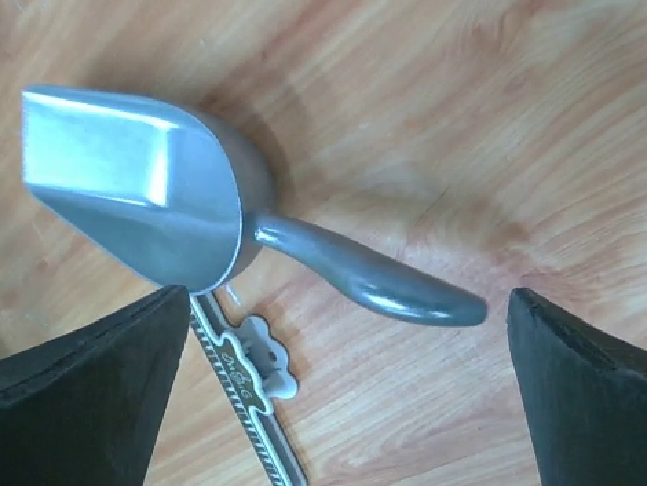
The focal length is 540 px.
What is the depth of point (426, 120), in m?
0.208
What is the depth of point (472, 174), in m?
0.206
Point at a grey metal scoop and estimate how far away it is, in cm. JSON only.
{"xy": [150, 176], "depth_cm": 26.3}
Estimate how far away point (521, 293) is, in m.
0.142
